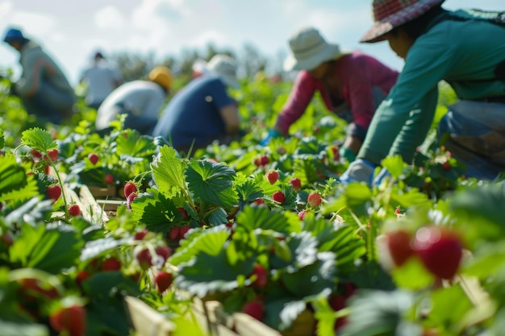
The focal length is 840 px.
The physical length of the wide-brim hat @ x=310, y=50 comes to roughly 0.3 m.
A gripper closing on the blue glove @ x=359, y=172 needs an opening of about 0.1 m.
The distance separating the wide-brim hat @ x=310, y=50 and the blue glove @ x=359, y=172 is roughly 1.4 m.
